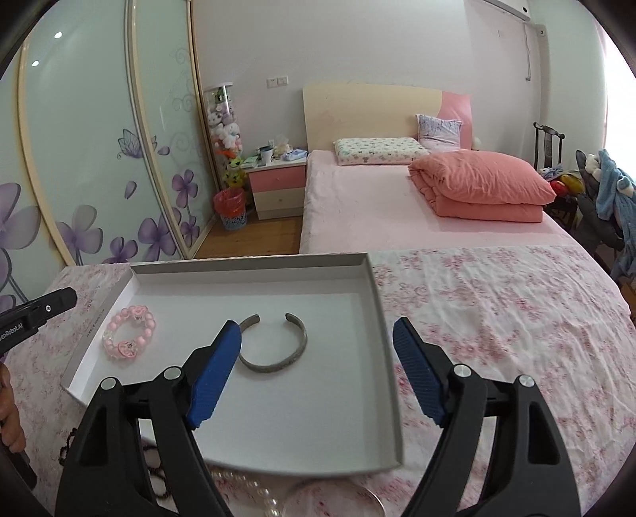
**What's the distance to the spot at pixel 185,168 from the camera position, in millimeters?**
1542 mm

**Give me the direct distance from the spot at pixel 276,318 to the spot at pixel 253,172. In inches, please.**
67.5 in

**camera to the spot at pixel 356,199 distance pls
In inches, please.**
45.1 in

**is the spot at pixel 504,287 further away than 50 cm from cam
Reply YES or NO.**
NO

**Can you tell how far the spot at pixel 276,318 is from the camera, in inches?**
9.3 in

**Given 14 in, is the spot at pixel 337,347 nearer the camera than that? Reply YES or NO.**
YES

